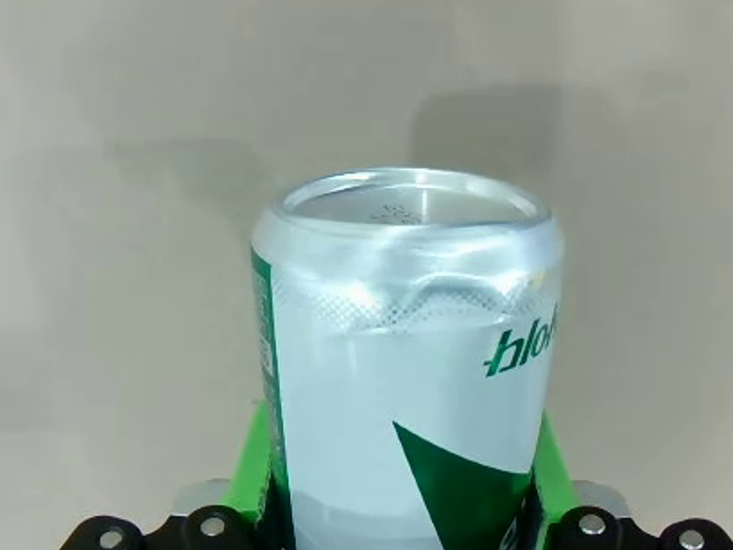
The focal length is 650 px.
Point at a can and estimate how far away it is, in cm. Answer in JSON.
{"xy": [407, 283], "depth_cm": 9.1}
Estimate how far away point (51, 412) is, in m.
0.193
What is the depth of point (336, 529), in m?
0.108
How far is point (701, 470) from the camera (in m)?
0.207
